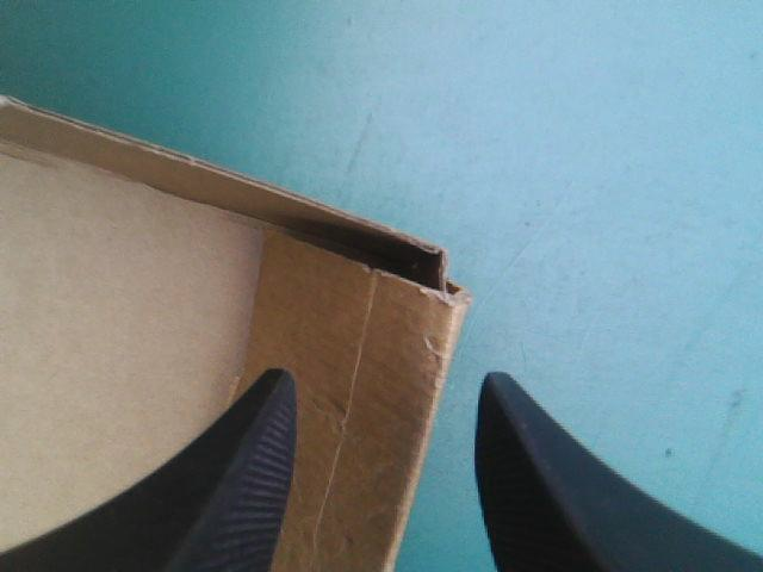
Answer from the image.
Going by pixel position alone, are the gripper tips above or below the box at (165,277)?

In the image, the gripper tips are below the box at (165,277).

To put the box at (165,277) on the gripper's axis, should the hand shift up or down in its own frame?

Go down.

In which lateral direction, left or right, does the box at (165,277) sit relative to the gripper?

Hmm, left.

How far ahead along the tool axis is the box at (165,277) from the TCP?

About 125 millimetres along the axis.

